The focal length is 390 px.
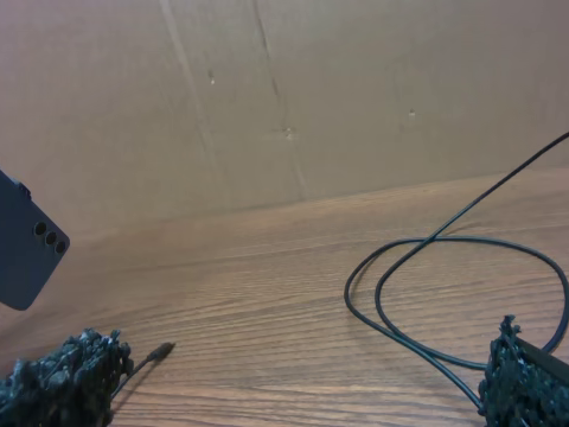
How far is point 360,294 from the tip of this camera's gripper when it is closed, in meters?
0.32

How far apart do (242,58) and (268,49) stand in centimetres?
4.4

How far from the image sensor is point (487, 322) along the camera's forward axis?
32.0cm

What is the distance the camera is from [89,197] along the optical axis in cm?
76.8

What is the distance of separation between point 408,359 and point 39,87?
73.3 cm

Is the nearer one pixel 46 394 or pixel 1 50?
pixel 46 394

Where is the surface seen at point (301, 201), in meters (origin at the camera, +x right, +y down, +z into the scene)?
(0.031, -0.021, 0.661)

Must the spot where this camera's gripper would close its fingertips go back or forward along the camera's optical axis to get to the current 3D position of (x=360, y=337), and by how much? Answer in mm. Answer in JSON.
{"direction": "forward", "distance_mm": 250}

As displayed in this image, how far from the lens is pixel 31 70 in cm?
67.8

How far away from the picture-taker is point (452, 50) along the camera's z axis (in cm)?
51.0

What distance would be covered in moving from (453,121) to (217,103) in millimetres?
365

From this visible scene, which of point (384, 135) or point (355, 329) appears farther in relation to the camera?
point (384, 135)

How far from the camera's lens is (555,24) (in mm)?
468

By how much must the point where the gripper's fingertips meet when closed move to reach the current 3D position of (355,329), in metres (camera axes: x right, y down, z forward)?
(0.061, 0.073, 0.262)

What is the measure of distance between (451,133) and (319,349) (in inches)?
15.19

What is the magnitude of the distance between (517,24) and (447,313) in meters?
0.40

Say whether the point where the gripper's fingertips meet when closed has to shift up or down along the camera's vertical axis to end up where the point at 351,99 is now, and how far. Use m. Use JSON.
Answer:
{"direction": "up", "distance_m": 0.206}

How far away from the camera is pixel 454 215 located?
19.20 inches

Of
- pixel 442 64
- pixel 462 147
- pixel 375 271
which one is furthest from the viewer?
pixel 462 147

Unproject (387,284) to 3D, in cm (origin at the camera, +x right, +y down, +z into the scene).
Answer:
(10.9, 7.5, 40.2)

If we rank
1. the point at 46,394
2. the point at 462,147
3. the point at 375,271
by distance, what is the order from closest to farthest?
the point at 46,394 → the point at 375,271 → the point at 462,147

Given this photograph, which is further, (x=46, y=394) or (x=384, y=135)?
(x=384, y=135)

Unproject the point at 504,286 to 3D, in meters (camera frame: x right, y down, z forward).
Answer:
(0.208, 0.069, 0.351)

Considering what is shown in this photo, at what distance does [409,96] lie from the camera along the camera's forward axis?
1.800 feet

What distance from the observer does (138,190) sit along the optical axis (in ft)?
2.41

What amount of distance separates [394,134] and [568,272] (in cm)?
30.9

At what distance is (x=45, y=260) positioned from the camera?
35.9 centimetres
